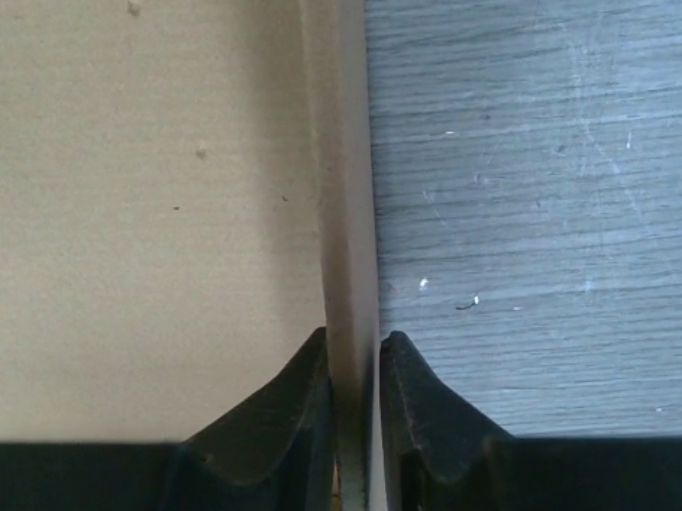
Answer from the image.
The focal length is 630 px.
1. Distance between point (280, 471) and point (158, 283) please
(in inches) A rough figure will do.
It comes to 5 in.
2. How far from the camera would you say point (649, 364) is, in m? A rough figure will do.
0.17 m or so.
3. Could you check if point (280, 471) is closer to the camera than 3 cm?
No
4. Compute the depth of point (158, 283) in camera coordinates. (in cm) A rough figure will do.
18 cm or so.
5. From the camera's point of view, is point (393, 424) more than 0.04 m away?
Yes
